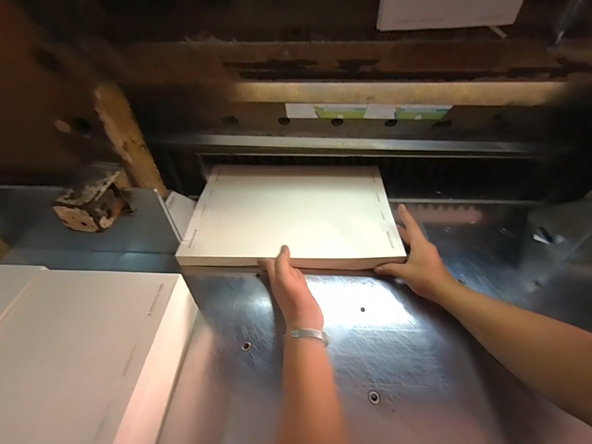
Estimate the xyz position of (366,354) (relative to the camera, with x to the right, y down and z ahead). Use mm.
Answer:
(110, 207, 442)

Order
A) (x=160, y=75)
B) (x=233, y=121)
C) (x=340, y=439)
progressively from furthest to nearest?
(x=233, y=121)
(x=160, y=75)
(x=340, y=439)

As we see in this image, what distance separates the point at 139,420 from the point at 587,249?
0.776 m

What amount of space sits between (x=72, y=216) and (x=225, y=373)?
1.093 ft

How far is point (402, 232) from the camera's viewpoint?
566mm

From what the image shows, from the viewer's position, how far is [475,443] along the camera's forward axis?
36.3cm

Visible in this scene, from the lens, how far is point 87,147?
1.548 feet

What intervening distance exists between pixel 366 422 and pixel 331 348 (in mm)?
105

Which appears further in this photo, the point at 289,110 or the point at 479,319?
the point at 289,110

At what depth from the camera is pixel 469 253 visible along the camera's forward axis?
1.866 ft

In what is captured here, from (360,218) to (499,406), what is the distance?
38.1 cm

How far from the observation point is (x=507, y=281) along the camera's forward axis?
525mm

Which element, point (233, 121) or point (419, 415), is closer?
point (419, 415)

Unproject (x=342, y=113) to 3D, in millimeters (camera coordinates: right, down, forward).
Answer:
(83, -191, 496)

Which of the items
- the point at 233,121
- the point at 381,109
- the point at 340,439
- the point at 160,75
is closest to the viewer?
the point at 340,439

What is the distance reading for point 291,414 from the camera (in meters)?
0.356

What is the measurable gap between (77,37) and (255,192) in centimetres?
44.6

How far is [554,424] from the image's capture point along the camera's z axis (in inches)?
14.37

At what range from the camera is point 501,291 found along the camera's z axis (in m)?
0.516

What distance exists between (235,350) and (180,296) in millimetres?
124

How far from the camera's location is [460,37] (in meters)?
0.295

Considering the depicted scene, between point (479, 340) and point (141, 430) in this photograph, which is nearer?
point (141, 430)

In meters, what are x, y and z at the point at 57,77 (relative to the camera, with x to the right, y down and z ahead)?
(-0.328, -0.199, 0.389)
